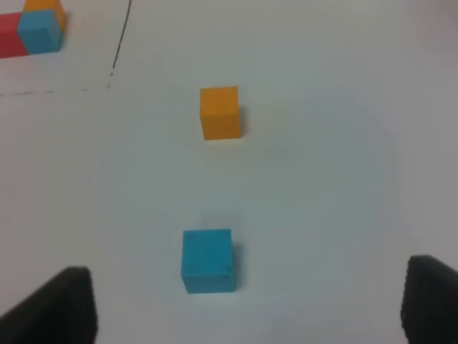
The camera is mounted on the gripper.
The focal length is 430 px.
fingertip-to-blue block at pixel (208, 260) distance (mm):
202
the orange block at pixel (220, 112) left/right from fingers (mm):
left: 3
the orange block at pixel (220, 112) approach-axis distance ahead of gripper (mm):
299
